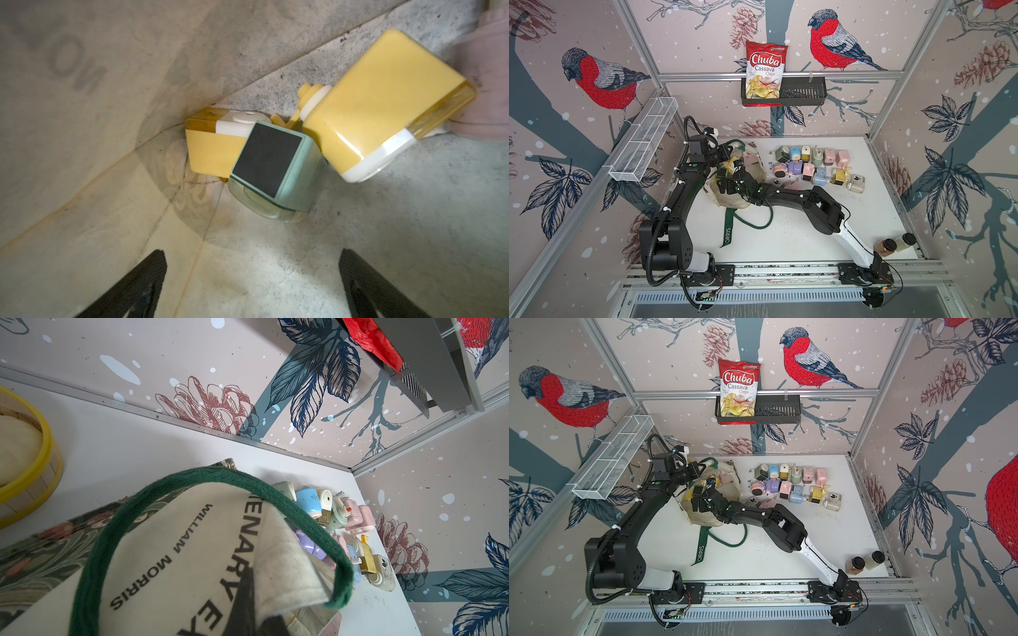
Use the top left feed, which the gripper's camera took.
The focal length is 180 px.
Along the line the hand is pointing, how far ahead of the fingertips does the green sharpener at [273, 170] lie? 5 cm
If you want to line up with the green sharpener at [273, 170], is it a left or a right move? Right
